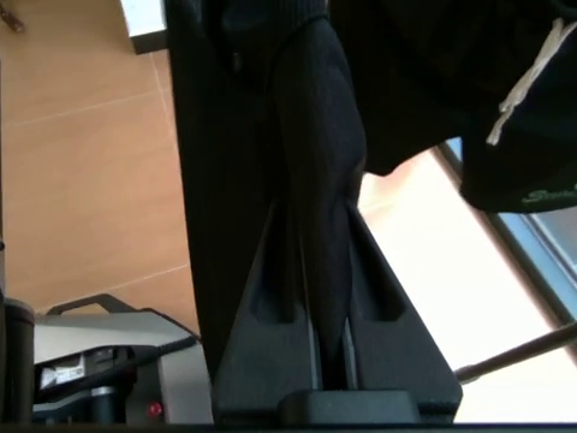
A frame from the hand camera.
Q: Distance of the spot at pixel [105, 372] relative to the spot at pixel [485, 148] (meters)?
A: roughly 0.872 m
Q: What's the camera depth reading for the spot at pixel [379, 205] (meters)?
A: roughly 1.293 m
Q: Where along the depth axis is the spot at pixel [551, 119], counting from the camera (meters)?
A: roughly 0.489 m
Q: Say the depth of the spot at pixel [485, 148]. I need it in meters.
A: roughly 0.545 m
